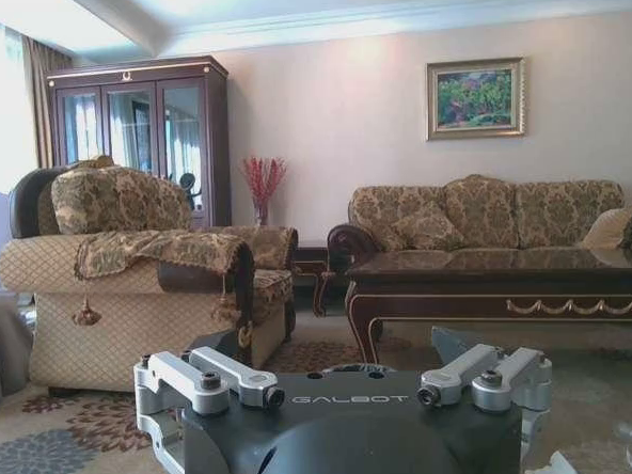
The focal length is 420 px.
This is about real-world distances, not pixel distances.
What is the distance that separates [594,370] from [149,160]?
349.2 centimetres

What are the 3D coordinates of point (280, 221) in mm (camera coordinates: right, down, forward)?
(-327, -141, 3885)

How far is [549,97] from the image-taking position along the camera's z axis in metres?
3.48

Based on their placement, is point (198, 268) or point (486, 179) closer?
point (198, 268)

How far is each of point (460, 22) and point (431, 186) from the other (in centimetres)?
139.8

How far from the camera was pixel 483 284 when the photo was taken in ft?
5.32

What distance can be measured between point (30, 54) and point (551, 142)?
14.952 ft

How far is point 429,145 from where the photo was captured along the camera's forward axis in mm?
3646

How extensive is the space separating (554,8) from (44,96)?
4461 mm

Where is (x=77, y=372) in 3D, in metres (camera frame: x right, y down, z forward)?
(-0.954, 0.541, 1.665)

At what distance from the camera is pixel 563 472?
1131 mm

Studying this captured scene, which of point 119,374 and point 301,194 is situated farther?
point 301,194

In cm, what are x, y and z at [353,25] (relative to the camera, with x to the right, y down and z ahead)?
(33.5, -186.7, 370.1)

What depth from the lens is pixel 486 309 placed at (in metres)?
1.63

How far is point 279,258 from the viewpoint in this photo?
2307 millimetres

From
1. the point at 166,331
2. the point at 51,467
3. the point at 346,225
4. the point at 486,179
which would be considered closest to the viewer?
the point at 51,467

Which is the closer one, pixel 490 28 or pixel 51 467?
pixel 51 467

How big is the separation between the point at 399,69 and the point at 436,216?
53.98 inches

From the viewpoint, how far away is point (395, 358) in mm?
2130

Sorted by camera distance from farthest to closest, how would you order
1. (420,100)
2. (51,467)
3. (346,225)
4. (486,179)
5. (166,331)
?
(420,100)
(486,179)
(346,225)
(166,331)
(51,467)

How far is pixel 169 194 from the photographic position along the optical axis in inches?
92.12

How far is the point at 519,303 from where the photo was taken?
160.8cm

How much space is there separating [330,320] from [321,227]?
1.11 meters
